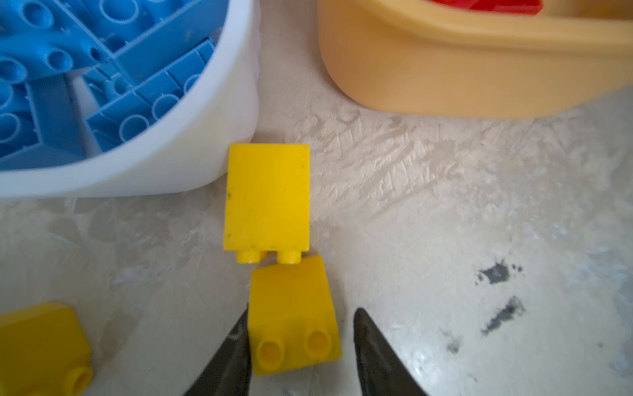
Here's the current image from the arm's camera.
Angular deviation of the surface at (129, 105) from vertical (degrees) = 22
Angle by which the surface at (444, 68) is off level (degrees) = 79
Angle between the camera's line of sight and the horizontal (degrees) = 81
